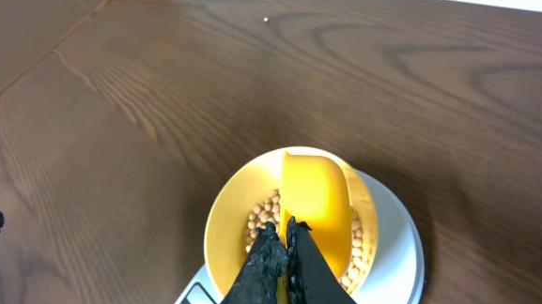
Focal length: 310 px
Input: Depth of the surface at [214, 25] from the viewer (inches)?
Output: about 20.2 in
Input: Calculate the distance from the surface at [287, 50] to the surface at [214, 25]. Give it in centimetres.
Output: about 17.2 cm
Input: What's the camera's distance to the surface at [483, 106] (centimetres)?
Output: about 28.1 cm
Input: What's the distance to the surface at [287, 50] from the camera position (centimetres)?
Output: about 41.7 cm
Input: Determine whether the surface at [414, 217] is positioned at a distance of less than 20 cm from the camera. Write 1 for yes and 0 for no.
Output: 0
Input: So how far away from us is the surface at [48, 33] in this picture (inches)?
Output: about 26.8 in
